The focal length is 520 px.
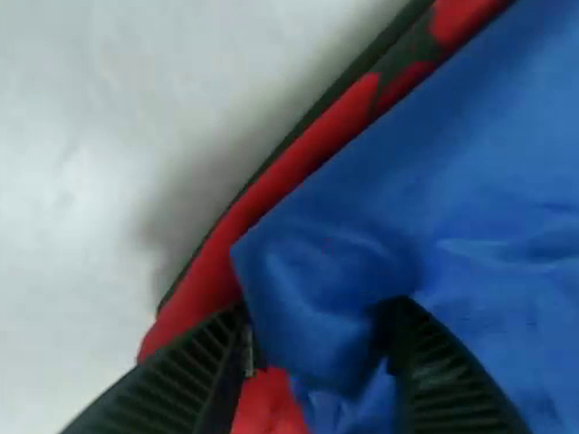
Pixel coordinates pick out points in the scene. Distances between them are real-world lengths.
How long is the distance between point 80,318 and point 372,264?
92 mm

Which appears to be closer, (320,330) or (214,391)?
(214,391)

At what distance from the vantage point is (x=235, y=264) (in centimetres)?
12.2

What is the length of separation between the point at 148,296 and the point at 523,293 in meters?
0.11

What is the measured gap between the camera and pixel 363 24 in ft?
0.46

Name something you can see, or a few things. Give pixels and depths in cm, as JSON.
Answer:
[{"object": "red shirt", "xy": [263, 424], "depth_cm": 13.5}, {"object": "blue shirt", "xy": [493, 191], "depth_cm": 12.5}]

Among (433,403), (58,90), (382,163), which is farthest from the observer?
(58,90)

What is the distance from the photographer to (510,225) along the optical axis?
132 millimetres

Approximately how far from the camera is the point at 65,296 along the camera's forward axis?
0.16 metres

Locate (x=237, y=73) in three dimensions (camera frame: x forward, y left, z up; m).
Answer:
(0.142, 0.014, 0.038)

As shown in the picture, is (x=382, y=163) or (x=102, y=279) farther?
(x=102, y=279)

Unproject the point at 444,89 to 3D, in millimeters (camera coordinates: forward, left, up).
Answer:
(118, -35, 28)

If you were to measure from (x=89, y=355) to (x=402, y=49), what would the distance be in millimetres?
126

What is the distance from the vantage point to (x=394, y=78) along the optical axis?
0.12 m

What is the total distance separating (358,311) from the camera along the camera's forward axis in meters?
0.12

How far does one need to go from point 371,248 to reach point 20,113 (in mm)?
99

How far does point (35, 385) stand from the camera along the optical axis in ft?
0.54

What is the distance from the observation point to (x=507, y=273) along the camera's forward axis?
0.14 m
